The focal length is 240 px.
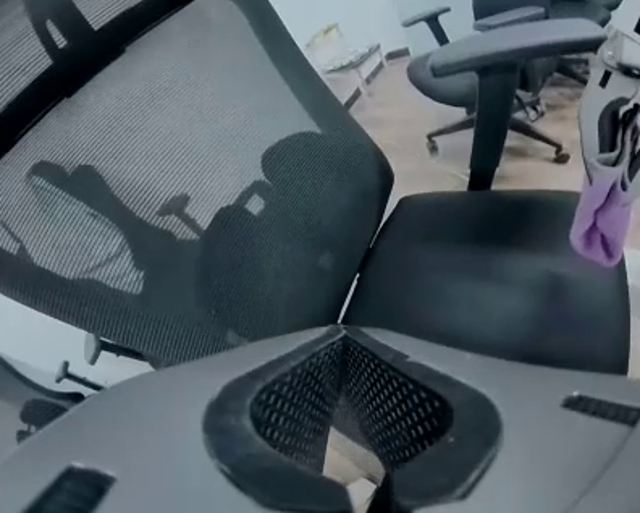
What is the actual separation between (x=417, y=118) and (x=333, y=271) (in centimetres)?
135.7

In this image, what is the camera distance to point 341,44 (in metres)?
1.469

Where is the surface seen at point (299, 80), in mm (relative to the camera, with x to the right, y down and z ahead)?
(-35, -262, 308)

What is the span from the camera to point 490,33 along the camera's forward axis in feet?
0.647

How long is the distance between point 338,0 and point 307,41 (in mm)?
530

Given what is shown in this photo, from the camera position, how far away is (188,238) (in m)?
0.252

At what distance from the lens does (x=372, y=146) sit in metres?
0.390

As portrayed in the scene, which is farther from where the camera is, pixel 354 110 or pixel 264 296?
pixel 354 110

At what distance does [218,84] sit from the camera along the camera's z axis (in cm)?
25.0

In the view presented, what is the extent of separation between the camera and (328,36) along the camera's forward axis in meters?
1.380

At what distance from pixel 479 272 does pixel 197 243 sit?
401 millimetres

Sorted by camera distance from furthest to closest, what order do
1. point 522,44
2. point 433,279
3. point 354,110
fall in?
1. point 354,110
2. point 433,279
3. point 522,44

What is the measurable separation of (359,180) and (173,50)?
32.7cm

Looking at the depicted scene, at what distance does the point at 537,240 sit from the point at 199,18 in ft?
1.977

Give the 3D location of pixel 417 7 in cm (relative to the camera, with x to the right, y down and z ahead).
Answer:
(84.7, -219.2, 138.5)

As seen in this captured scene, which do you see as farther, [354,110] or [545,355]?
[354,110]

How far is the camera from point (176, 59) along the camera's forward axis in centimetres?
21.6

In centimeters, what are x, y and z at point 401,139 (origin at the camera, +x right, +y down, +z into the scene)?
(47.2, -66.7, 125.9)

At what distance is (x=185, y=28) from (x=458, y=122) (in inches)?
45.89

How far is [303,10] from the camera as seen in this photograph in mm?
1172

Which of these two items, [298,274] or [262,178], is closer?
[262,178]

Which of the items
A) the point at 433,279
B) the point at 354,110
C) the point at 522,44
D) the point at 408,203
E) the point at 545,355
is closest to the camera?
the point at 522,44

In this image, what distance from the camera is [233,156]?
0.892 ft
